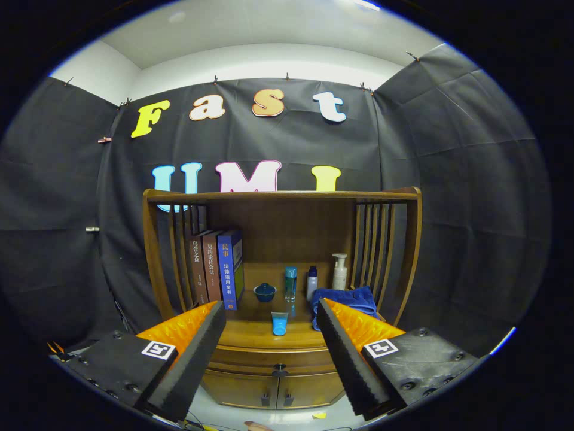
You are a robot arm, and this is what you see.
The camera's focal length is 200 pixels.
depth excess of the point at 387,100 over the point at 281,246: 12 inches.
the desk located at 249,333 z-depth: 16 inches.
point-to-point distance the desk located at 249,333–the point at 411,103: 58 inches.
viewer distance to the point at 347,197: 14 inches.
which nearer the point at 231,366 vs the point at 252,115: The point at 231,366.
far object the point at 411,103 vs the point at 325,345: The point at 411,103.
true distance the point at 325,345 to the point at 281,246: 16 inches.
